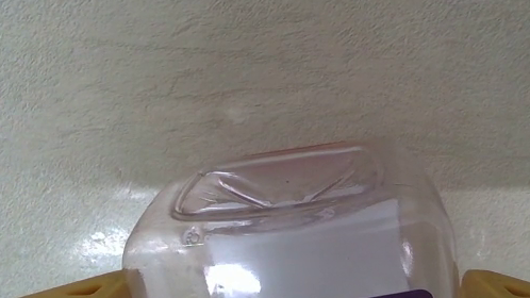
(1) the move, not forward, that aims the claw at the bottle at [292, 272]? Answer in a sentence.
Solution: Slide 0.2 cm left and 1.6 cm up.
(2) Distance of the bottle at [292, 272] from the lens? Tell me briefly.
Solution: About 7.6 cm from the camera.
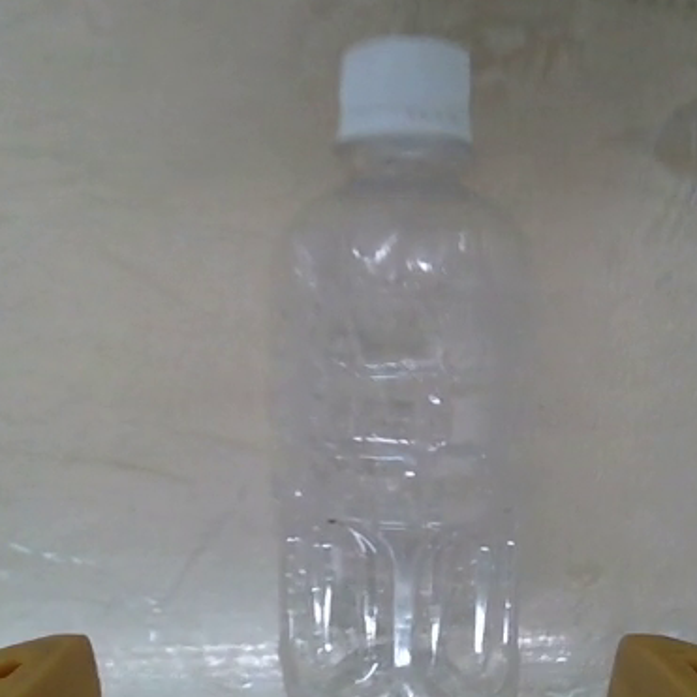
(3) the move, not forward, that aims the claw at the bottle? Answer in a sentence.
Solution: Slide 1.0 cm right and 0.2 cm up.
(4) Distance of the white cap from the lens? Tell me briefly.
Solution: About 16.4 cm from the camera.
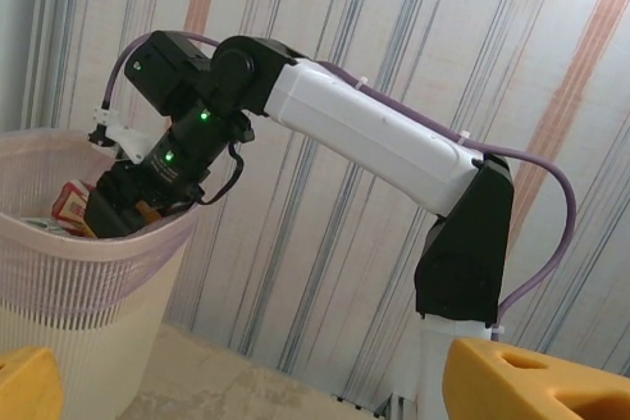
(5) Distance of the bin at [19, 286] from the lens? Tell me briefly.
Solution: About 44.9 cm from the camera.
